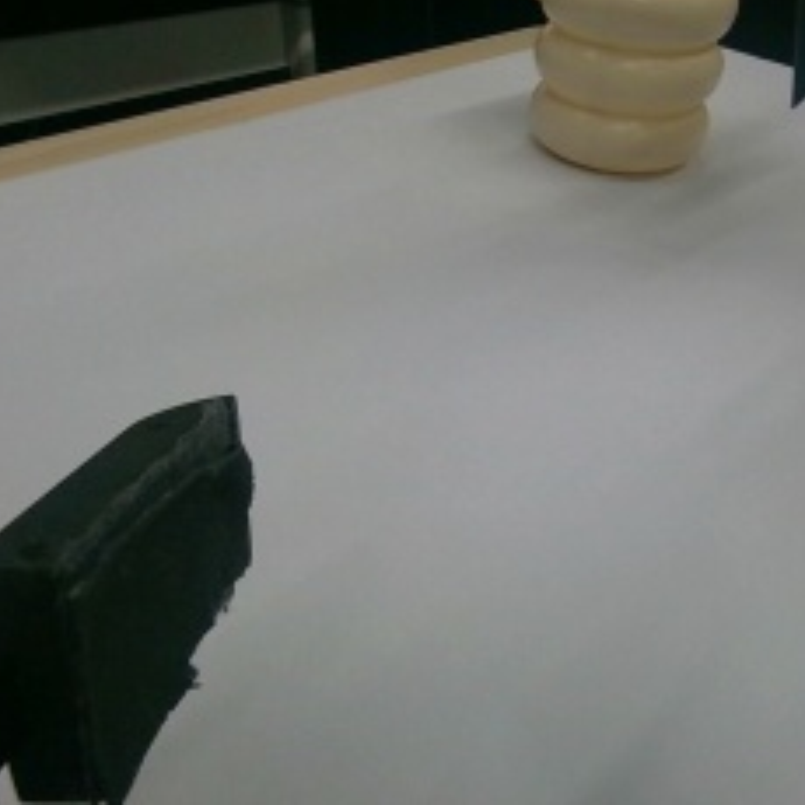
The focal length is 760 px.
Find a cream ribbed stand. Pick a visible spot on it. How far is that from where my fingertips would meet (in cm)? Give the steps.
Where the fingertips would meet: at (568, 435), depth ≈ 11.4 cm
Cream ribbed stand: at (631, 61), depth ≈ 37.8 cm
Forward = object depth - fingertip depth = 37.8 - 11.4 = 26.4 cm
Right of the fingertips ≈ 5.4 cm
Down from the fingertips ≈ -17.0 cm
Total distance = √(forward² + right² + down²) = √(26.4² + 5.4² + (-17.0)²) = 31.9 cm
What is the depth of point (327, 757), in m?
0.171
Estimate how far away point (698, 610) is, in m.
0.209
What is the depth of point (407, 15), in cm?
206.9
